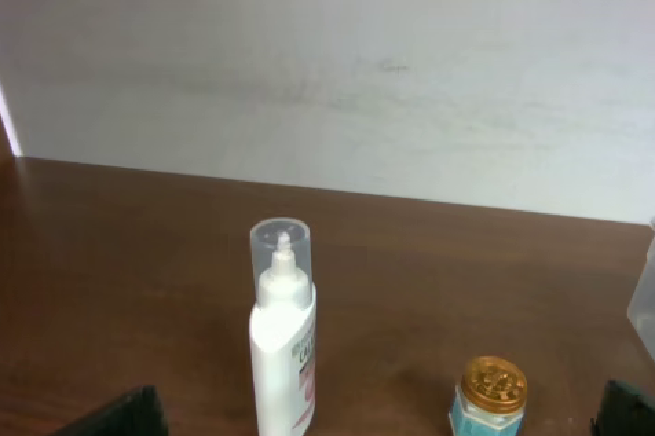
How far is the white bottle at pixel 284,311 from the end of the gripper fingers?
about 0.140 m
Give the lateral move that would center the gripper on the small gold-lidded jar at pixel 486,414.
0.060 m to the right
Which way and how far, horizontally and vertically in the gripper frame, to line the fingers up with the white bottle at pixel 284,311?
0.051 m to the left and 0.056 m down
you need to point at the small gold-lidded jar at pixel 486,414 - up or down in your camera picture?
down
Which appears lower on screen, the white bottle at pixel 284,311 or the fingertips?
the fingertips
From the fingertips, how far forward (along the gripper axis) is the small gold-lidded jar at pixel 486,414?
about 0.123 m
